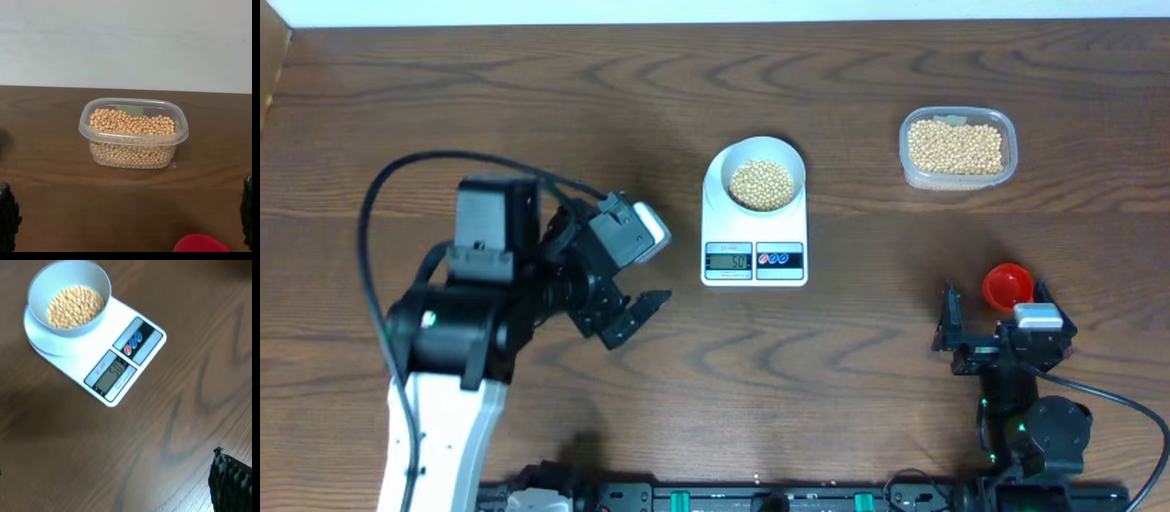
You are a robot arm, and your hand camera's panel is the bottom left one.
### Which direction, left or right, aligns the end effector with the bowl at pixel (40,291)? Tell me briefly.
To line up with the bowl at pixel (40,291), the gripper must shift left.

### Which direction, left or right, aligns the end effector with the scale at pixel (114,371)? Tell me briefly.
To line up with the scale at pixel (114,371), the gripper must shift right.

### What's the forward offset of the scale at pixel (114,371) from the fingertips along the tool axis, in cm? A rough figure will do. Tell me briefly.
The gripper's remaining advance to be level with the scale at pixel (114,371) is 26 centimeters.

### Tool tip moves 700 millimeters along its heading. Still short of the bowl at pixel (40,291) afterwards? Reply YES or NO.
NO

